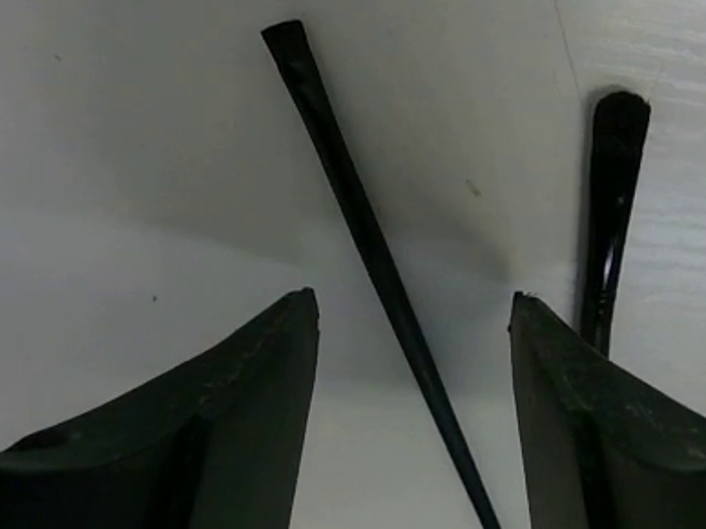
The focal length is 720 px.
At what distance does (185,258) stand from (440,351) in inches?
2.47

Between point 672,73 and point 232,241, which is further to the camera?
point 232,241

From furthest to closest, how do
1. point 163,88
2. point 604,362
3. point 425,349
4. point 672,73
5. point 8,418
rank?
point 8,418, point 425,349, point 163,88, point 672,73, point 604,362

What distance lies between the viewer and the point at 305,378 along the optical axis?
0.142 meters

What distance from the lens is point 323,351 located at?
176 millimetres

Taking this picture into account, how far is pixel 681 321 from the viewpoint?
6.08 inches

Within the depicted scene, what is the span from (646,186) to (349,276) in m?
0.068

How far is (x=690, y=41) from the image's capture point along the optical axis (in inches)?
4.84

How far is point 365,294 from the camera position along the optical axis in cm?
16.5

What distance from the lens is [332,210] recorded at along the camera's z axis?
15.5cm

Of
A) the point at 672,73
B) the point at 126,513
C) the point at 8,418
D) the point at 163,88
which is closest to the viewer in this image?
the point at 126,513

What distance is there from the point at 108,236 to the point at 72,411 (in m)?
0.058

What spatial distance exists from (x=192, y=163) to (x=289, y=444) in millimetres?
63

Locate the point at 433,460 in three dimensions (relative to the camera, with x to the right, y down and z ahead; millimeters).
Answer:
(21, 51, 190)

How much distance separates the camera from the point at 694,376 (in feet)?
0.531

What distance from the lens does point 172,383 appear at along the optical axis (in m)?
0.099

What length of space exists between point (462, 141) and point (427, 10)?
0.027 metres

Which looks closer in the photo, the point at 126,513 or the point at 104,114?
the point at 126,513

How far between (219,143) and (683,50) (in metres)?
0.094

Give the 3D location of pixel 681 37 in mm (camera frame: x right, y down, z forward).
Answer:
(60, -42, 123)

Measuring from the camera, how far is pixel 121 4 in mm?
140

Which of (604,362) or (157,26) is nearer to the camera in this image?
(604,362)

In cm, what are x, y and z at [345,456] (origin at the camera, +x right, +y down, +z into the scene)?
(-0.1, 5.1, 19.4)
